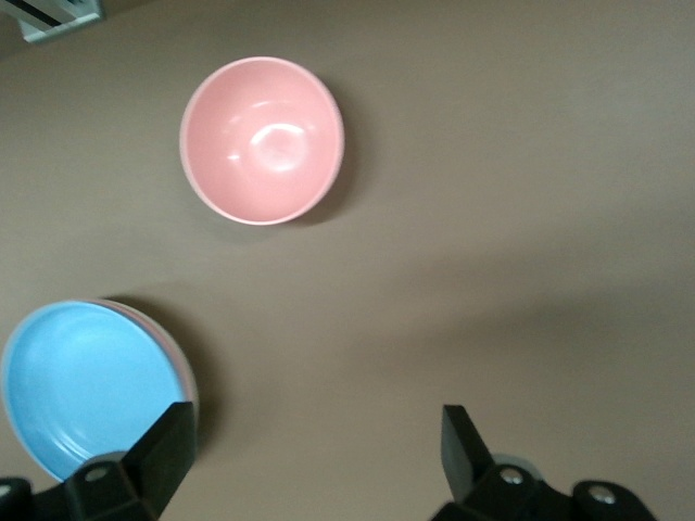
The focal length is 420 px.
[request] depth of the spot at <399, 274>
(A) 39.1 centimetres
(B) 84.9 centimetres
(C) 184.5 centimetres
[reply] A
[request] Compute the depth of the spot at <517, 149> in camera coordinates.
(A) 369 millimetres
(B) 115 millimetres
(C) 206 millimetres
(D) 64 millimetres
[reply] A
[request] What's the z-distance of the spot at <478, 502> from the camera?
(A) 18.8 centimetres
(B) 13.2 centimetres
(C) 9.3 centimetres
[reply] C
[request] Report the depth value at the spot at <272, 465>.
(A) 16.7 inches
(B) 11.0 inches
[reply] A
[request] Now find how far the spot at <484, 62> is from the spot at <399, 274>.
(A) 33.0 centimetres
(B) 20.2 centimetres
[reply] B
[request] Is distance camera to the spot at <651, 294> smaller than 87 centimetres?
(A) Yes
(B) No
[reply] A
